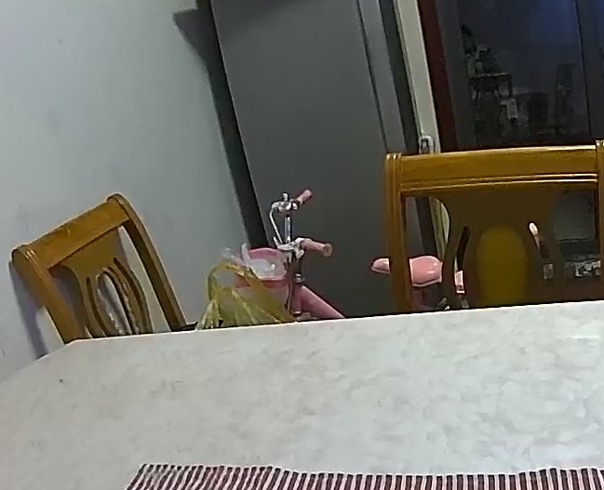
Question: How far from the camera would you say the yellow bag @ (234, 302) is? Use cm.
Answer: From where the picture was taken, the yellow bag @ (234, 302) is about 113.6 cm away.

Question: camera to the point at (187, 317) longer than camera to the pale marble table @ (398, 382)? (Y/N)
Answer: Y

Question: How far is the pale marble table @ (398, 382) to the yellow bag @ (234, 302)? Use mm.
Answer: From the pale marble table @ (398, 382) to the yellow bag @ (234, 302) it is 561 mm.

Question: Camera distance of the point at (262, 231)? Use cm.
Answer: The point at (262, 231) sits 222.1 cm from the camera.

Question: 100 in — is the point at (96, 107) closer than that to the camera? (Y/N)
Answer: Y

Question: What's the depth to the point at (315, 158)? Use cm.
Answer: Looking through the camera, the point at (315, 158) is about 194.9 cm away.

